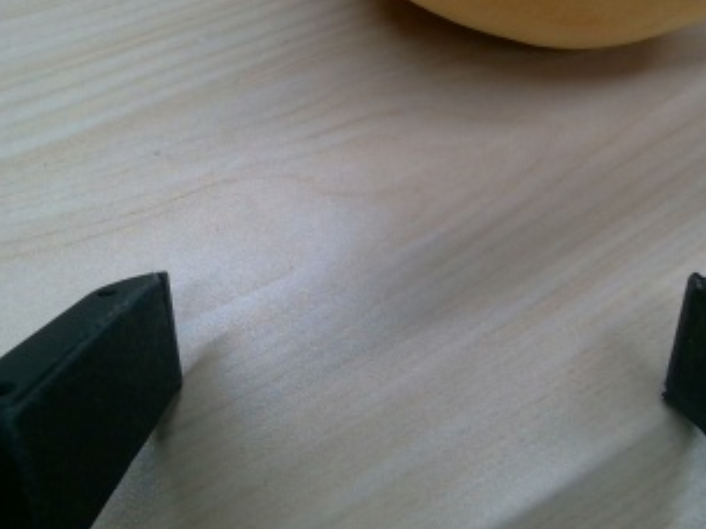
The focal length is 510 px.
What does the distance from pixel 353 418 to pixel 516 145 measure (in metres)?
0.08

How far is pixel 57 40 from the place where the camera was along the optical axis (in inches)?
5.88

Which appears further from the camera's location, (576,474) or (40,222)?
(40,222)

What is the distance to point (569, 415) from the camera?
0.10m

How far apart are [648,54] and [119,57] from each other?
15.1 cm

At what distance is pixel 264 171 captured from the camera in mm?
128

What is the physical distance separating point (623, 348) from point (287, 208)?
0.08 meters

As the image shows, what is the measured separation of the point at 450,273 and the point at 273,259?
0.133ft

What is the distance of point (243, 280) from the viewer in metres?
0.12

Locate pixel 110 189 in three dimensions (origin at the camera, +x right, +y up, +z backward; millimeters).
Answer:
(-59, 18, -127)

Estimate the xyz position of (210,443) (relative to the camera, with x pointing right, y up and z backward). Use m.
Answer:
(-0.028, -0.035, -0.101)

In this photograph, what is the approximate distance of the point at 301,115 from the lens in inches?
5.34

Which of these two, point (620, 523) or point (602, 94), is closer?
point (620, 523)

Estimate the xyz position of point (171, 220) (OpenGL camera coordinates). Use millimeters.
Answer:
(-43, 11, -123)

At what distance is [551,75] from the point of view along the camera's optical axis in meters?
0.14

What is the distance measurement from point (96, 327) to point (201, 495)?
4.4 cm

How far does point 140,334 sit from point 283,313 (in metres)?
0.04

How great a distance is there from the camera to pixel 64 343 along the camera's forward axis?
2.64 inches

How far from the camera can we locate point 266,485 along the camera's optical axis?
9.7cm

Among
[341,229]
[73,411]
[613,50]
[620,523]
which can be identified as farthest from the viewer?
[613,50]

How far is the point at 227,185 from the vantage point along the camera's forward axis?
12.6cm

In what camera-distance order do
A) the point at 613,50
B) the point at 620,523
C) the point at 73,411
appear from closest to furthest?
the point at 73,411, the point at 620,523, the point at 613,50
